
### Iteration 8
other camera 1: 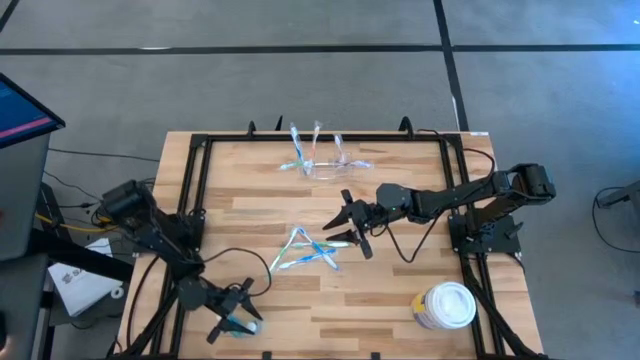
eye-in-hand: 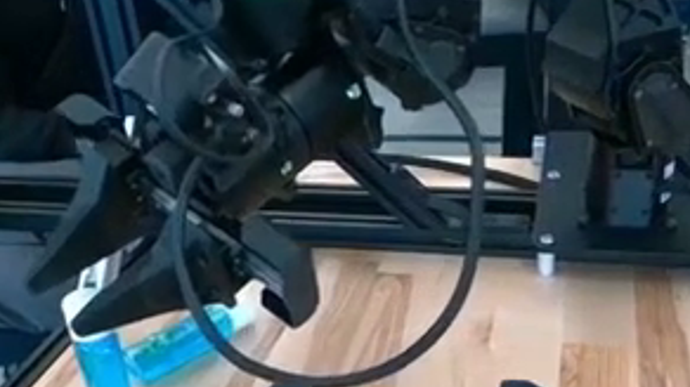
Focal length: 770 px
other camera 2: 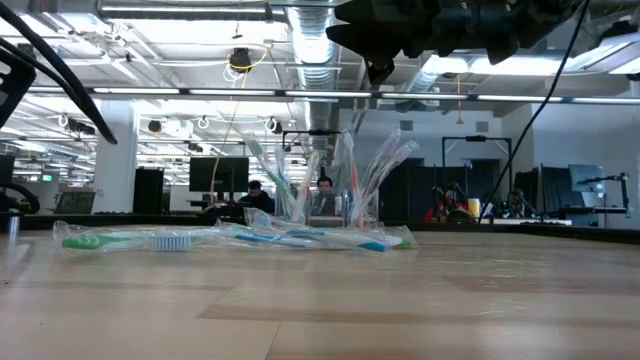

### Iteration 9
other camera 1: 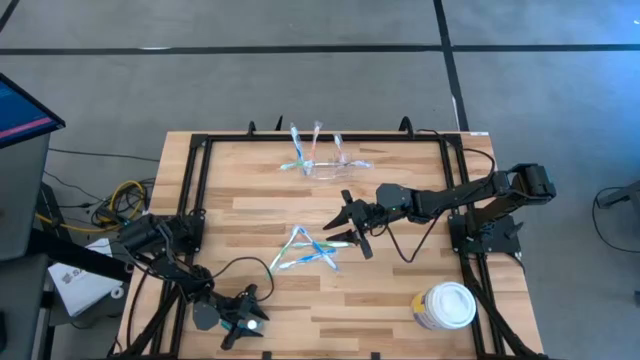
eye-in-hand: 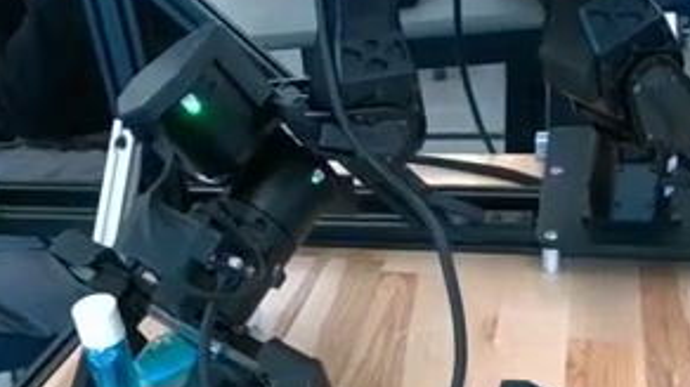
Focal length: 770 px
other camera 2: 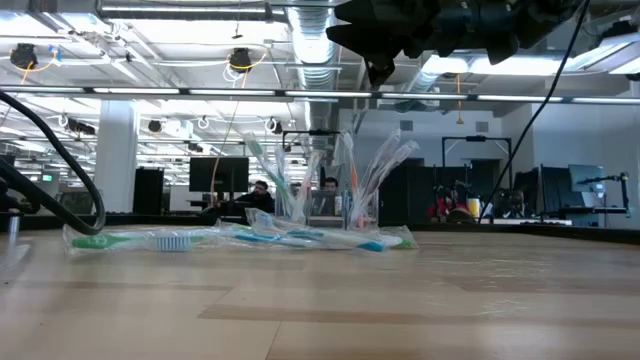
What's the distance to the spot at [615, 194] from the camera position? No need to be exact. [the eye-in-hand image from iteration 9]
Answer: Its depth is about 53 centimetres.
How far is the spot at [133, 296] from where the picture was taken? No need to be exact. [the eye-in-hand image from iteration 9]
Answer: Somewhere near 43 centimetres.
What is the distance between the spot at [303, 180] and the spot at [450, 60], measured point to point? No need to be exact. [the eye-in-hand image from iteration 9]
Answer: I get 54 centimetres.
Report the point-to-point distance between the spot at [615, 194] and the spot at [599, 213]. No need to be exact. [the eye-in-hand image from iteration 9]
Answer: roughly 2 centimetres
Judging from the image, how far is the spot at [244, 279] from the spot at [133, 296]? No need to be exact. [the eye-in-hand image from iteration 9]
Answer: Close to 7 centimetres.
